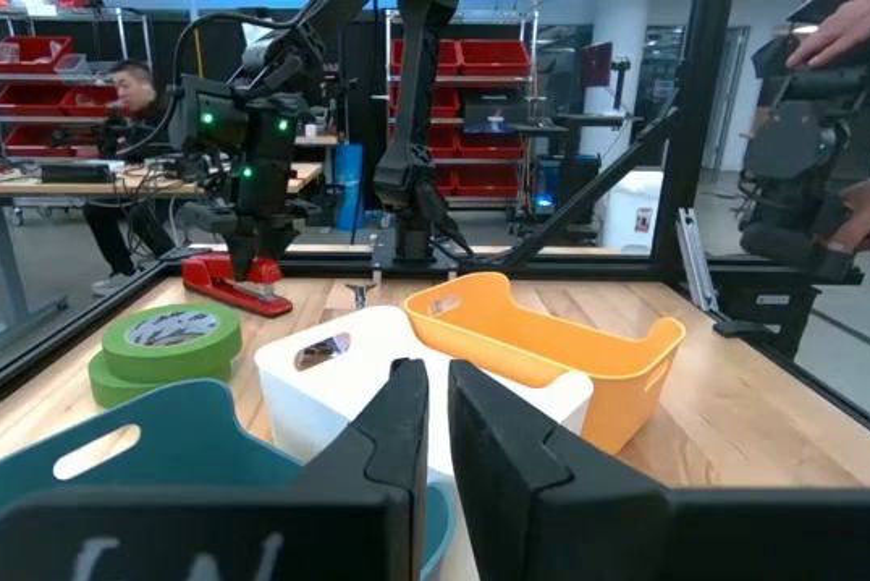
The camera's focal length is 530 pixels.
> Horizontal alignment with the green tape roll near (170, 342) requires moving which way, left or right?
Left.
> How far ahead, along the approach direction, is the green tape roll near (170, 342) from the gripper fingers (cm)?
Roughly 31.6 cm.
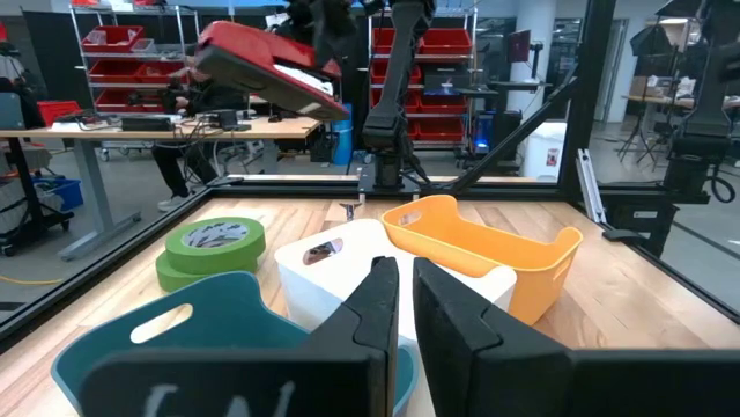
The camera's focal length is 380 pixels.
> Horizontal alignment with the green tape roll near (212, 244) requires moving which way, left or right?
Left.
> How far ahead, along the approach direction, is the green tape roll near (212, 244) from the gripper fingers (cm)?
Roughly 31.6 cm.
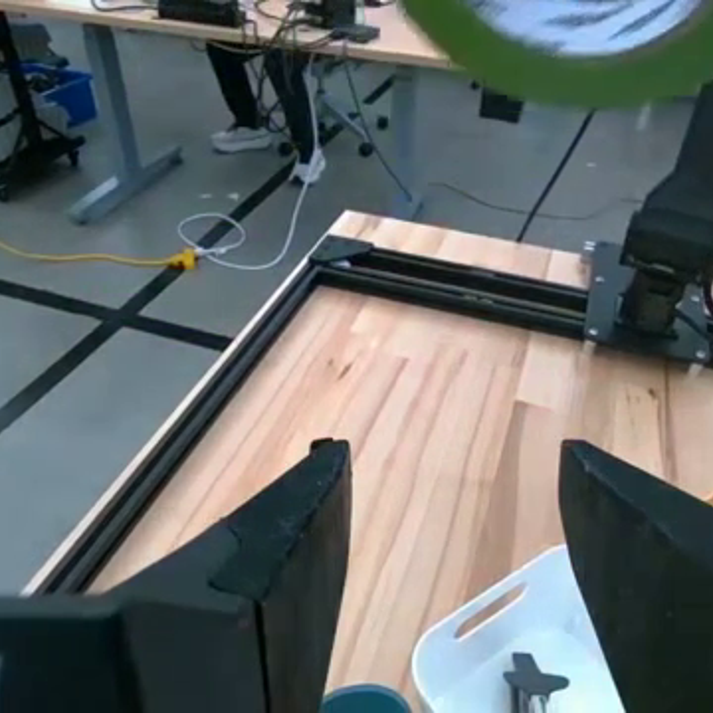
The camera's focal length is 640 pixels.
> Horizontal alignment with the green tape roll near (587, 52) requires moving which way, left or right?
Right.
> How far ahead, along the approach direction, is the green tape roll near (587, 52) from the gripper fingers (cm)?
Roughly 11.9 cm.
